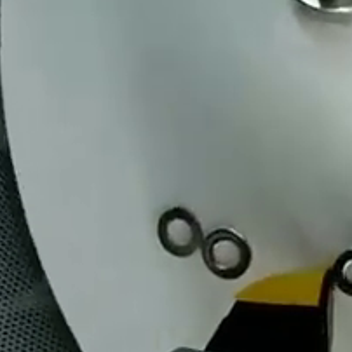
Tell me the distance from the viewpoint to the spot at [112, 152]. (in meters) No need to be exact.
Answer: Its depth is about 0.16 m.
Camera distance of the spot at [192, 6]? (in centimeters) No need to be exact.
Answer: 15 cm from the camera.
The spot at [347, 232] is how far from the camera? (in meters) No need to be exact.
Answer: About 0.12 m from the camera.
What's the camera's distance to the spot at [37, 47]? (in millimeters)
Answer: Approximately 194 mm.
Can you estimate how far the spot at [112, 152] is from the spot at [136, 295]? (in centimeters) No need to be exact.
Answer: Roughly 6 cm in a straight line.
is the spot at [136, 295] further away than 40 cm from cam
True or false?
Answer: False
